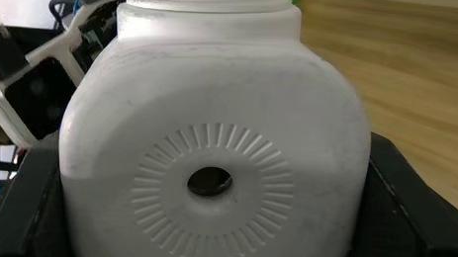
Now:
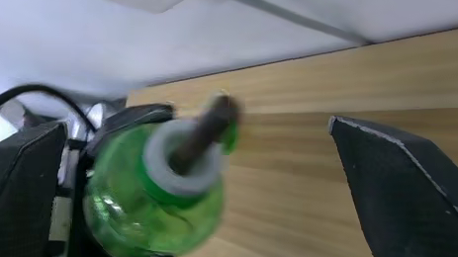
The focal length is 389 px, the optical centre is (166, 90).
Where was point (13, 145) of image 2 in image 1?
on the gripper
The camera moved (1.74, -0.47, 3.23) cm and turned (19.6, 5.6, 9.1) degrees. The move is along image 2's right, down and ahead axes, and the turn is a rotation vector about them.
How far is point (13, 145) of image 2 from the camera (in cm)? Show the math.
Same point in image 1: it moves with the camera, so can't triangulate
Estimated depth ≈ 8.0 cm
